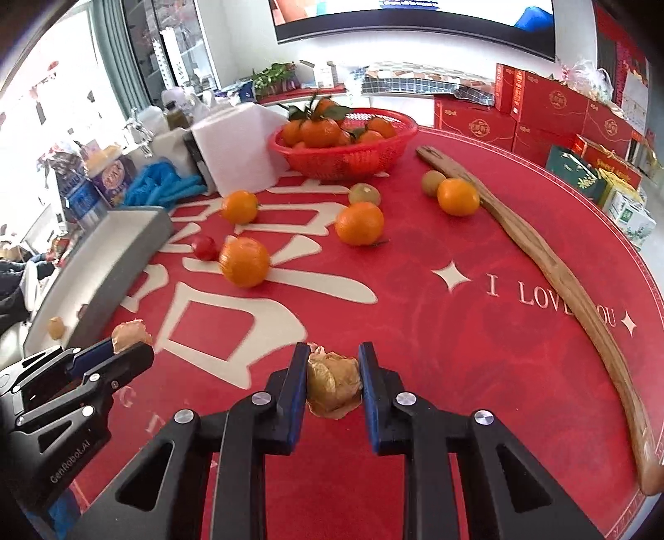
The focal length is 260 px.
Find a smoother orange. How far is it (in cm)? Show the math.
Pixel: (358, 225)
Edges: (335, 223), (384, 223)
Size in the image = 384 - 335 = 49 px
Real size ≈ 3.5 cm
Depth = focal length * real size / size in the image = 260 * 3.5 / 49 = 18.6 cm
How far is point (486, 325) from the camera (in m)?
0.141
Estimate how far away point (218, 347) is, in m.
0.158
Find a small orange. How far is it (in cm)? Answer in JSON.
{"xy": [457, 195], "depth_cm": 18.6}
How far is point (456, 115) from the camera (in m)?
0.945
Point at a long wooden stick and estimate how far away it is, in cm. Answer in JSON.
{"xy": [517, 235], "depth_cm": 17.2}
